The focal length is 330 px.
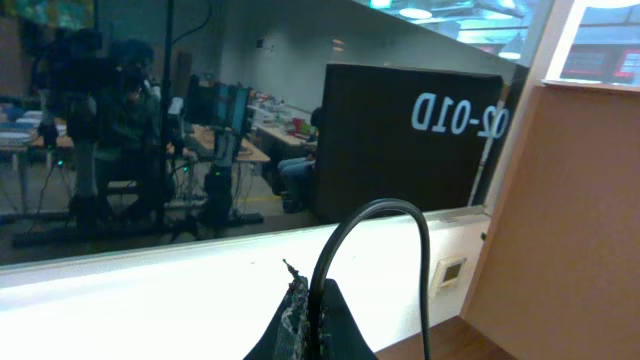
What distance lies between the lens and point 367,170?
2.342 feet

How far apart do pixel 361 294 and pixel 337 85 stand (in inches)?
18.91

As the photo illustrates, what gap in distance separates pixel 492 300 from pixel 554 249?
258 mm

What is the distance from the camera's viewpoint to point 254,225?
0.604 metres

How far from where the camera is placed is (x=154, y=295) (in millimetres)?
487

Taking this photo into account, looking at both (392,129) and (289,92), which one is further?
(392,129)

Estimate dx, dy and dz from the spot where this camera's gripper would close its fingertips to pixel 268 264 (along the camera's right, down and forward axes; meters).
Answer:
(-0.093, 0.118, 0.492)

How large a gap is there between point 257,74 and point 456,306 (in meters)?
0.987

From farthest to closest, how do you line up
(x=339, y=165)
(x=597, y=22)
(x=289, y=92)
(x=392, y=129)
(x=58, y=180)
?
(x=597, y=22)
(x=392, y=129)
(x=339, y=165)
(x=289, y=92)
(x=58, y=180)

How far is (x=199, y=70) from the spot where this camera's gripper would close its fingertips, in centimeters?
45.3

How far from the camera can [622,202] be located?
0.757 m

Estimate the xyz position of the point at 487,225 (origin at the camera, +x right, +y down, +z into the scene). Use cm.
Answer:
(52.1, 14.1, 101.0)

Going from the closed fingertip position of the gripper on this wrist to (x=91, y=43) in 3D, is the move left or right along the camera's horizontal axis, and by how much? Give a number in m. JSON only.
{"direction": "left", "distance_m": 0.278}

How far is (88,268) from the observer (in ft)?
1.459

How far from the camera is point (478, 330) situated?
106.3 centimetres

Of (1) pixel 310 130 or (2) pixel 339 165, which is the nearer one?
(1) pixel 310 130

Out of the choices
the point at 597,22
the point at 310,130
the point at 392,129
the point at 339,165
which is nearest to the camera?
the point at 310,130

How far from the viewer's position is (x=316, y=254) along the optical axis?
648 millimetres

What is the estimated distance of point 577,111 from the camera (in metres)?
0.820

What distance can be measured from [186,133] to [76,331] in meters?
0.312

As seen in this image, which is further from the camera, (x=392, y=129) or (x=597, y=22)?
(x=597, y=22)

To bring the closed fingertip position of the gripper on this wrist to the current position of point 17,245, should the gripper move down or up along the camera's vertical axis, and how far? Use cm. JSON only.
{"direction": "down", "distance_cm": 5.0}

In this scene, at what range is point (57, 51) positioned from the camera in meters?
0.377

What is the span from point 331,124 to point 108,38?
36.6 centimetres

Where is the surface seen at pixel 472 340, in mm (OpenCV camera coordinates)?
(477, 503, 1011)

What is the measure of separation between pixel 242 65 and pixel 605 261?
0.945m

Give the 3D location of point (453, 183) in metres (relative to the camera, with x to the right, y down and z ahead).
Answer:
(0.374, 0.008, 0.913)
